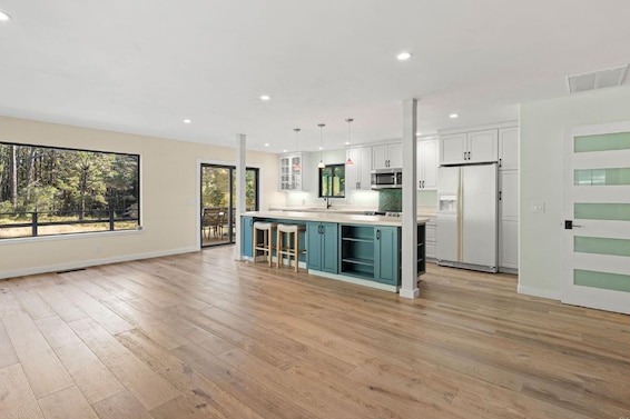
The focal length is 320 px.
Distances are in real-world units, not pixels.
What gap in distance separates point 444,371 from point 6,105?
6.11m

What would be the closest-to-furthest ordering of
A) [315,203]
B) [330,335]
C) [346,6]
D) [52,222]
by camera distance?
[346,6] → [330,335] → [52,222] → [315,203]

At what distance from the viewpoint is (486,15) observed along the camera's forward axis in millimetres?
2178

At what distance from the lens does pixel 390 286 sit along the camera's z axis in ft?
14.4

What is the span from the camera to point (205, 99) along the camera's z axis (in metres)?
4.05

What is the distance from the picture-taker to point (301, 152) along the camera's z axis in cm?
866

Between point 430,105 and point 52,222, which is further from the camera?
point 52,222

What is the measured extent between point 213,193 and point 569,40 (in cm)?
702

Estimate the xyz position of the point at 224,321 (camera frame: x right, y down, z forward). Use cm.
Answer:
(-94, 115, 324)

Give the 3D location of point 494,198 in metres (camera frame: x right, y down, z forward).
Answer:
(3.00, -0.20, 5.46)

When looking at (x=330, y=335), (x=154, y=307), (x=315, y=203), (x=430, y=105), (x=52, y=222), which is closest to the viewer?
(x=330, y=335)

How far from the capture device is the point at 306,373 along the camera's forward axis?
2.35 m

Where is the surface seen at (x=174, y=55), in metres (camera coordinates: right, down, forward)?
(-1.26, -1.39, 2.74)

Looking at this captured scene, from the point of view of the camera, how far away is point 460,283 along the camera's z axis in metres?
4.83

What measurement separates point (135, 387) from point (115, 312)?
1.66m

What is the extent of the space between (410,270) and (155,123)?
4819 mm

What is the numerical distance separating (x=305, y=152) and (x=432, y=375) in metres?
7.04

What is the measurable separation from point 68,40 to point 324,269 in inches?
162

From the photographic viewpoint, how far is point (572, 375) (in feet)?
7.89

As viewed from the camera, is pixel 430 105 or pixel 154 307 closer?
pixel 154 307

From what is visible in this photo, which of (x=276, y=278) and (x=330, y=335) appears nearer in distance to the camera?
(x=330, y=335)

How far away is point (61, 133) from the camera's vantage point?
5346mm

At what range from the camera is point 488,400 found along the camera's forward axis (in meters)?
2.09
